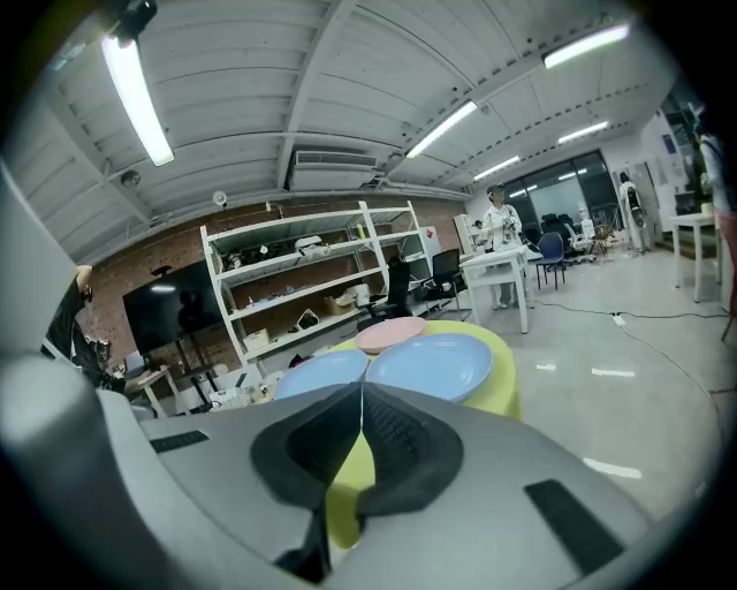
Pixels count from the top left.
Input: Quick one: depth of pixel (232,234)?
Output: 147.6 cm
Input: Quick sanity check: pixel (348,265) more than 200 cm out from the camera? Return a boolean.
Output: true
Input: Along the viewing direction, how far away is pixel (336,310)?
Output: 207.9 cm
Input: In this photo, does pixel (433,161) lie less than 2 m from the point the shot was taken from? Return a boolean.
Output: false
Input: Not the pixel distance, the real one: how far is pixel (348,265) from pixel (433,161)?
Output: 293.4 cm
